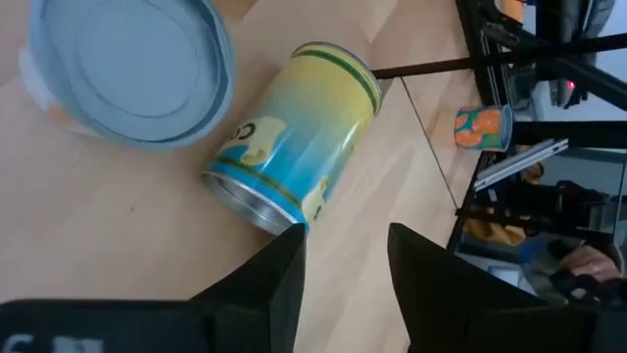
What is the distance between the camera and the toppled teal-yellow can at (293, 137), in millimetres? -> about 158 millimetres
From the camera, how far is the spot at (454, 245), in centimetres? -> about 49.6 centimetres
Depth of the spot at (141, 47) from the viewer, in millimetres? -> about 113 millimetres
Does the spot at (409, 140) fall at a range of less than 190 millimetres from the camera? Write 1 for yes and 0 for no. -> 0
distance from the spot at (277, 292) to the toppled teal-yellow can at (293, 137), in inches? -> about 4.1 inches
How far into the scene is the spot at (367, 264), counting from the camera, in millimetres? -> about 244 millimetres
